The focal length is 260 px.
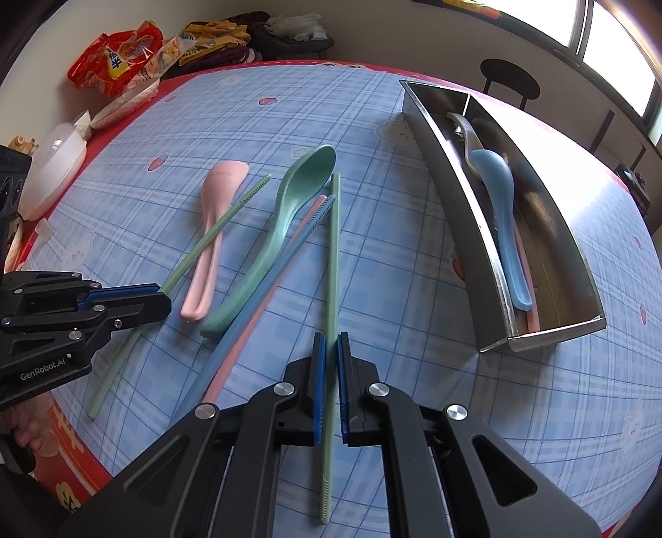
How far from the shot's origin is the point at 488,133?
0.645 ft

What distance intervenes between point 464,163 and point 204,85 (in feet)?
1.549

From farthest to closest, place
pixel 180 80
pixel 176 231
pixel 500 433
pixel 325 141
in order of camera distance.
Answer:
pixel 180 80 > pixel 325 141 > pixel 176 231 > pixel 500 433

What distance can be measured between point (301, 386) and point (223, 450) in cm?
3.6

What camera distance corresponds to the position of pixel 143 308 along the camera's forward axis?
0.374 feet

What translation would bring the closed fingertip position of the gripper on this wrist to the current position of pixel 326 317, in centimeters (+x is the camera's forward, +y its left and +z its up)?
(0.8, 0.3, 1.4)

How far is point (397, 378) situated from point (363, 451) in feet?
0.139

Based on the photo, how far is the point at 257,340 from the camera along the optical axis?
132 mm

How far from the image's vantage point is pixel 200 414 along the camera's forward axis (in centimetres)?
6.2

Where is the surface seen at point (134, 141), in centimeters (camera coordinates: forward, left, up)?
(26.3, 29.7, 20.5)

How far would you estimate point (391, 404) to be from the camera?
0.234 feet

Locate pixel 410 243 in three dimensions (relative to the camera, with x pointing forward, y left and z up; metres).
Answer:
(0.159, -0.053, 0.021)

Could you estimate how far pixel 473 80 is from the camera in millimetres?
708

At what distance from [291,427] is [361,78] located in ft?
1.396

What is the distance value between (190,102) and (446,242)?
43.5cm

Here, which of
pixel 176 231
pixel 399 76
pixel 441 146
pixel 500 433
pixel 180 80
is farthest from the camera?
pixel 180 80

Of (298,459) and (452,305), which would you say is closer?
(298,459)

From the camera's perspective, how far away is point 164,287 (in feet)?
0.464

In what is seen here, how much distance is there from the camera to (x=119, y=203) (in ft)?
0.641

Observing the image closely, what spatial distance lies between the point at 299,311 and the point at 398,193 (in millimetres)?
114

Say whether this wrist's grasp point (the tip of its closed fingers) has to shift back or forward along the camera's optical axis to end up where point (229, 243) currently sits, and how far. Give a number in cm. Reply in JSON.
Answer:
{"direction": "forward", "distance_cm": 3.3}

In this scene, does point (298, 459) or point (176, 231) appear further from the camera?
point (176, 231)

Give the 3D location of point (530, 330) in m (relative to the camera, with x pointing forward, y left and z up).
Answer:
(0.123, -0.129, -0.035)

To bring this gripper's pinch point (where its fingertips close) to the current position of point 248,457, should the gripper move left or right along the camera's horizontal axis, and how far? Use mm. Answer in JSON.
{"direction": "left", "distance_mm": 21}

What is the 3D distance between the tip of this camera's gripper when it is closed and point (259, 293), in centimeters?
4.8

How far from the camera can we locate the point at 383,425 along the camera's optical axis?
0.220 ft
